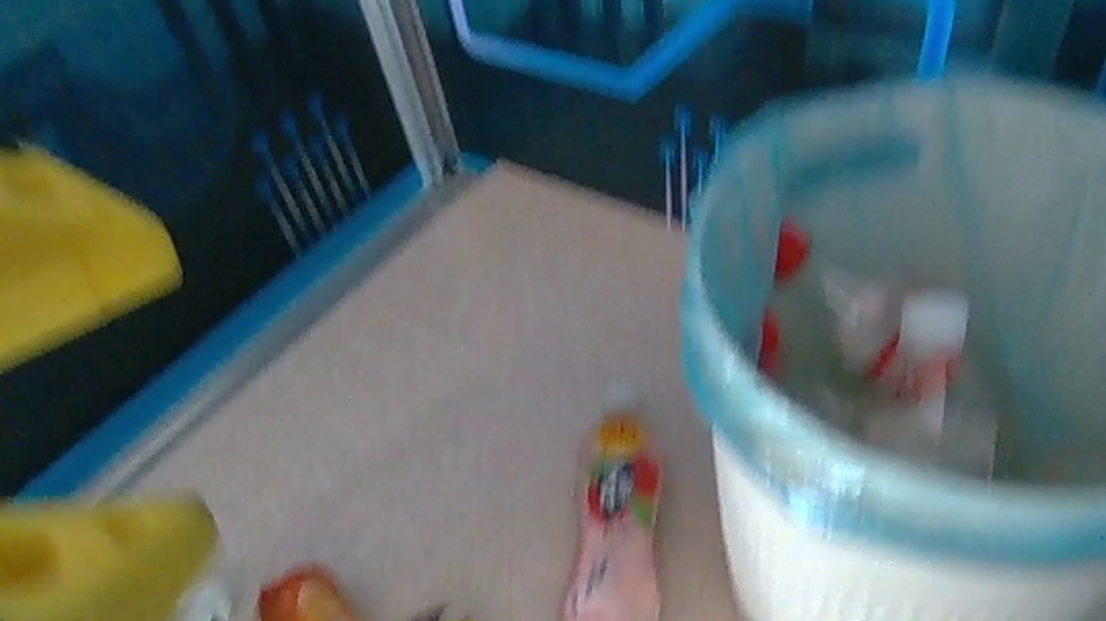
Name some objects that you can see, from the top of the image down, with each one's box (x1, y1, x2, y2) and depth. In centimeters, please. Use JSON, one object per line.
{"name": "red bottle cap", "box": [775, 220, 812, 282], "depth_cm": 43.9}
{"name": "clear plastic bottle", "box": [861, 290, 997, 479], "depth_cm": 42.3}

